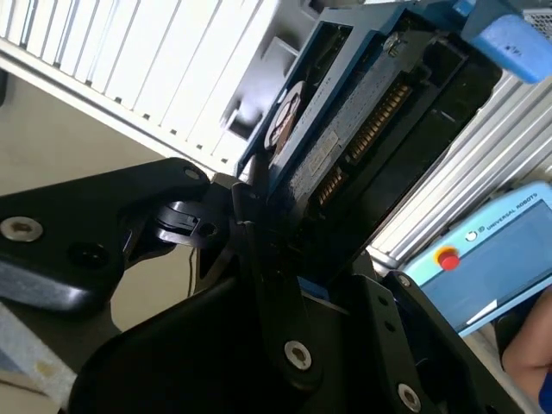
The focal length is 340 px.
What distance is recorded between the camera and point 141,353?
61mm

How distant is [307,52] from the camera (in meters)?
0.178

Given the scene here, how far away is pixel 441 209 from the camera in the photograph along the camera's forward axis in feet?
1.761

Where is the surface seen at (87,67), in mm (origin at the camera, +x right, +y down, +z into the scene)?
(-239, -176, 433)

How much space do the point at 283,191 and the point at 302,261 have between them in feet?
0.096

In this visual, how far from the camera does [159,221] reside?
10.3 cm

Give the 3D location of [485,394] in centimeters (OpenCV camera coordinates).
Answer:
(5.3, 4.8, 8.6)

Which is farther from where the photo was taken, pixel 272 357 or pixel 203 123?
pixel 203 123

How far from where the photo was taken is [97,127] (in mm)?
1312

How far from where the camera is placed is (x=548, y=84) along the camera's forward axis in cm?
43.7

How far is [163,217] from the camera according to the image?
10.3cm

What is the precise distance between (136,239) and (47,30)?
0.453m

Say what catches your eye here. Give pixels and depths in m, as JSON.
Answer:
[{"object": "disk", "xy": [345, 147], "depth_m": 0.104}]

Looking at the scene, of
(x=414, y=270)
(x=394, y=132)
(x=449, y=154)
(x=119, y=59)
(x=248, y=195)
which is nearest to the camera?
(x=394, y=132)

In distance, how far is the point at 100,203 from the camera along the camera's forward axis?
0.265 feet

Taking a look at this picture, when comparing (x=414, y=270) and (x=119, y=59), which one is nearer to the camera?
(x=119, y=59)

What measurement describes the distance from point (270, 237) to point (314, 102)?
0.062 m

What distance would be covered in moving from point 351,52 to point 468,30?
4.4 cm
